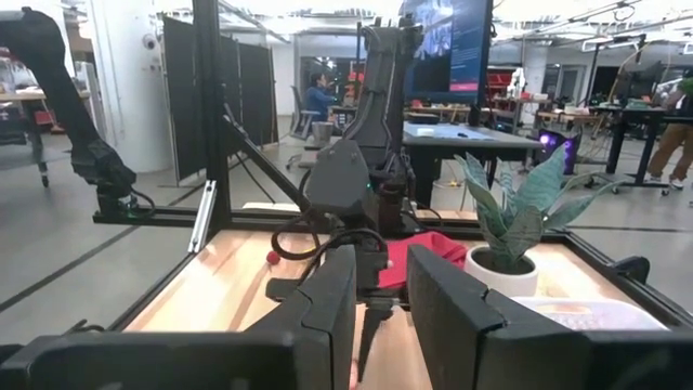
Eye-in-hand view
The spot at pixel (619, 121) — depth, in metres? 4.243 metres.
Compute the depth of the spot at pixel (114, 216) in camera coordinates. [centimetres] 76.0 centimetres.
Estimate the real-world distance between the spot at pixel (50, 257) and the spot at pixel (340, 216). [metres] 2.831 metres.
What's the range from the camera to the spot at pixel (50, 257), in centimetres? 233.5 centimetres.
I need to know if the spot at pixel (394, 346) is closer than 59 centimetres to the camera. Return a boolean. True
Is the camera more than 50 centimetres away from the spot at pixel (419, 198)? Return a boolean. True
